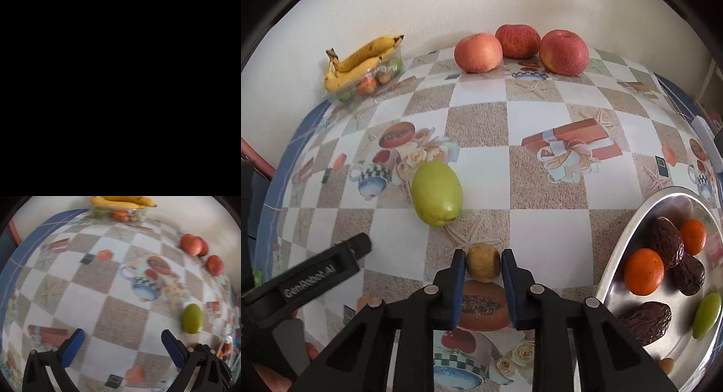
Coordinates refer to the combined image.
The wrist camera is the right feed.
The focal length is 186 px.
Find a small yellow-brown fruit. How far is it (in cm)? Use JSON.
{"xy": [483, 262], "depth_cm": 11.8}
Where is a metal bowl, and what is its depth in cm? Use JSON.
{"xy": [618, 250], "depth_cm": 9.0}
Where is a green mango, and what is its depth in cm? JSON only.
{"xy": [437, 193], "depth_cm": 12.3}
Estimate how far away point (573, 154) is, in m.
0.151
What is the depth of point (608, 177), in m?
0.139
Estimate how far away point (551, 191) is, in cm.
14.5
